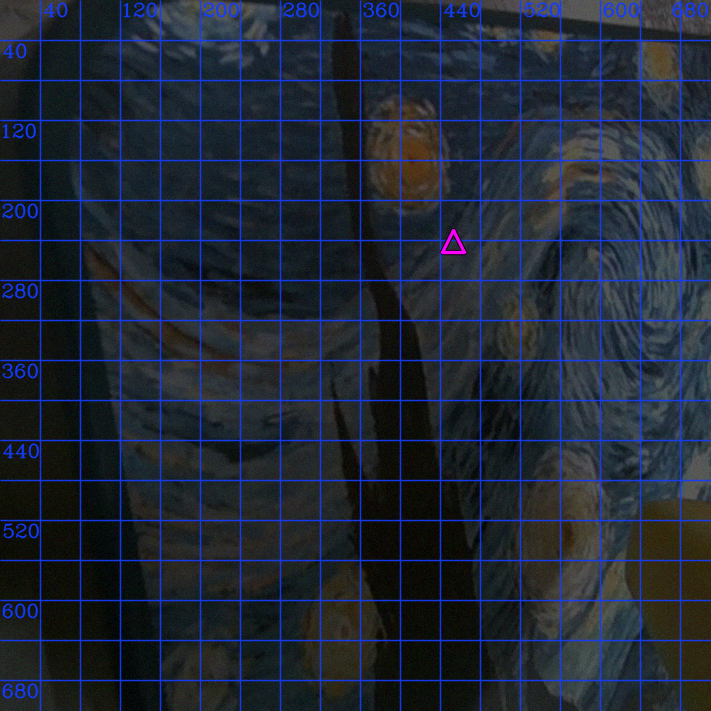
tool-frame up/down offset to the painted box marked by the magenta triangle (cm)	up by 4
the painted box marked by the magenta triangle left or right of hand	right
